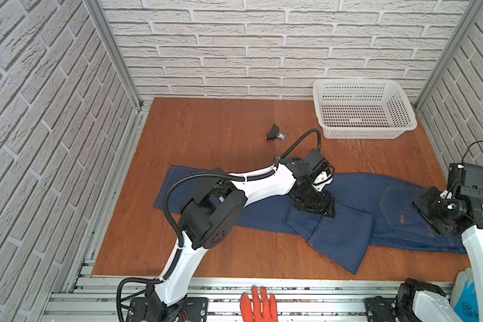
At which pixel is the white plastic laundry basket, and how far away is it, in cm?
(344, 108), 123.4 cm
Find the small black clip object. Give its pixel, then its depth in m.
(274, 134), 1.121 m
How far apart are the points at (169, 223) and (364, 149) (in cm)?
79.3
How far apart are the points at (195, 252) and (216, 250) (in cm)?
31.4
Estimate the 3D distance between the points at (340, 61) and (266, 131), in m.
0.39
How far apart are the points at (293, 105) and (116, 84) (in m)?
0.70
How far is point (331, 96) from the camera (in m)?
1.24
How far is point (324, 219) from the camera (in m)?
0.90
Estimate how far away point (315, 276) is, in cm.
81.9
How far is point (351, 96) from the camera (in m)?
1.24
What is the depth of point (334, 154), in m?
1.09
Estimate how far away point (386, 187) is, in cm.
96.2
